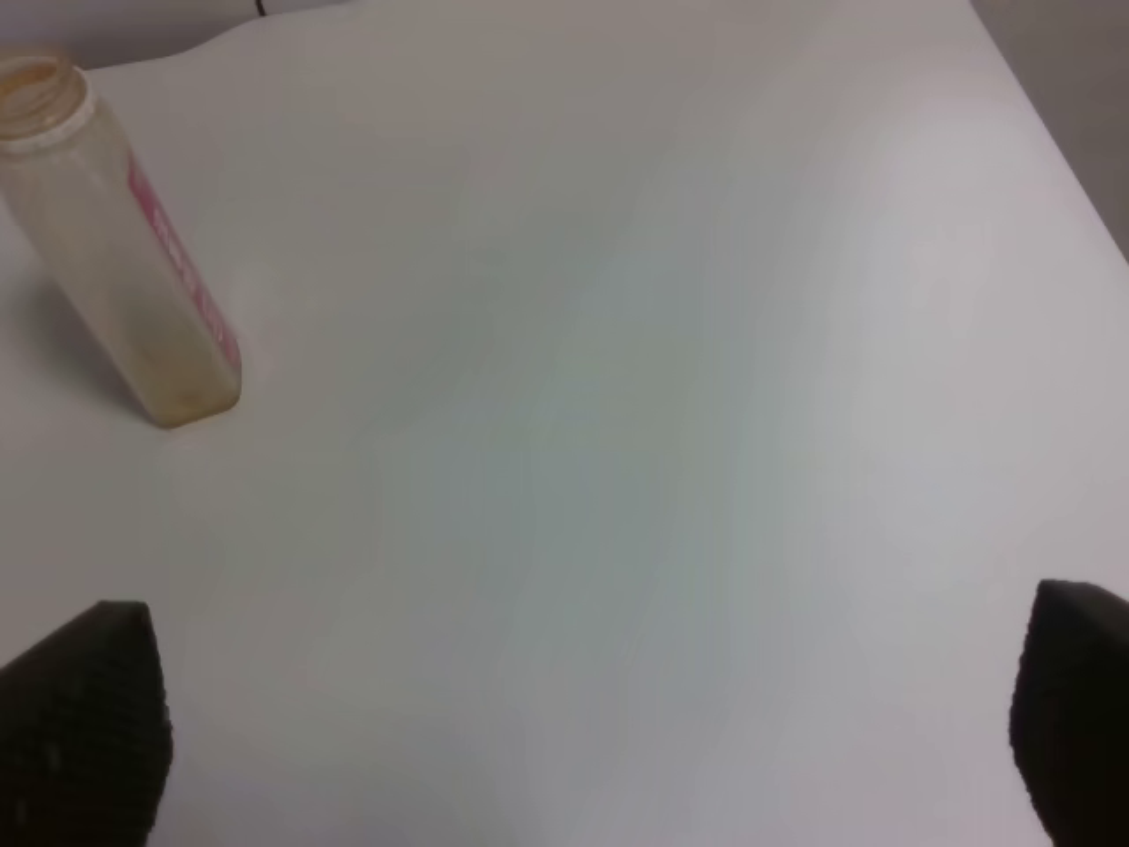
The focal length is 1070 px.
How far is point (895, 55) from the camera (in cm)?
56.1
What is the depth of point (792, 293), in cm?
46.1
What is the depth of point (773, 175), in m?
0.509
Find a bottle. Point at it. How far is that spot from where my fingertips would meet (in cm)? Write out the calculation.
Where the fingertips would meet: at (589, 691), depth ≈ 12.0 cm
Bottle: at (124, 247), depth ≈ 36.2 cm
Ahead = object depth - fingertip depth = 36.2 - 12.0 = 24.2 cm
Right of the fingertips ≈ -15.0 cm
Down from the fingertips ≈ -8.9 cm
Total distance = √(ahead² + right² + down²) = √(24.2² + (-15.0)² + (-8.9)²) = 29.8 cm
